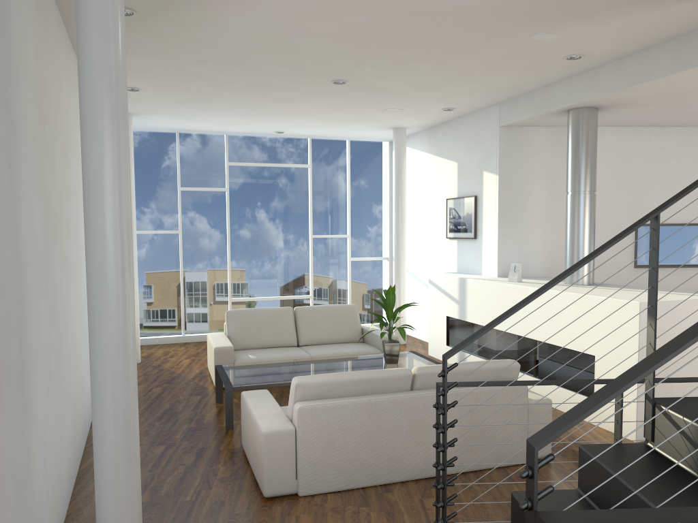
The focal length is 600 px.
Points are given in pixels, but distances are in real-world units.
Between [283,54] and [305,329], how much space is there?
259 centimetres

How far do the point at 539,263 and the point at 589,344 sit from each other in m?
1.67

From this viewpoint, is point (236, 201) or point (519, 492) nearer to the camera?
point (519, 492)

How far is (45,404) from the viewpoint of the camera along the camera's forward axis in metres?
2.29

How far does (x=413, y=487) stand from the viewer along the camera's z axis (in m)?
3.00

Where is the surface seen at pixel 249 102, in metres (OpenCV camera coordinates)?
(-0.87, -1.53, 5.28)

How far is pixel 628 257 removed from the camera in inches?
219

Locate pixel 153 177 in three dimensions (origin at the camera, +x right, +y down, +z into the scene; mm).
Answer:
(-2205, -1129, 6822)

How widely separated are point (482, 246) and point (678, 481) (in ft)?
13.1

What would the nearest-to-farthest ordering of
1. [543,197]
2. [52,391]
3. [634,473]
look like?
1. [634,473]
2. [52,391]
3. [543,197]

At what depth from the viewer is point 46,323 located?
238 centimetres

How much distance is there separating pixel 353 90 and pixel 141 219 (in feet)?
10.5

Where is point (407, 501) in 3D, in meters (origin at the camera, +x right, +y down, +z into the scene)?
(0.28, 1.06, 2.85)

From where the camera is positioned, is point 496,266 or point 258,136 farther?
point 258,136

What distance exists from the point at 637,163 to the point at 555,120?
101 cm

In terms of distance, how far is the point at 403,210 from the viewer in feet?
22.0

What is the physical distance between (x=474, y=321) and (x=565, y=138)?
6.09 feet

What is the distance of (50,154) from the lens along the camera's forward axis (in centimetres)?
262

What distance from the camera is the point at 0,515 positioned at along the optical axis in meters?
1.56

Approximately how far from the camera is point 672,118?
5.06 m

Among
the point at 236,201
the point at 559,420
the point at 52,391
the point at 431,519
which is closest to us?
the point at 559,420

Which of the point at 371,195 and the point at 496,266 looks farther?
the point at 371,195

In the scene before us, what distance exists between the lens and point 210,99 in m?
5.14
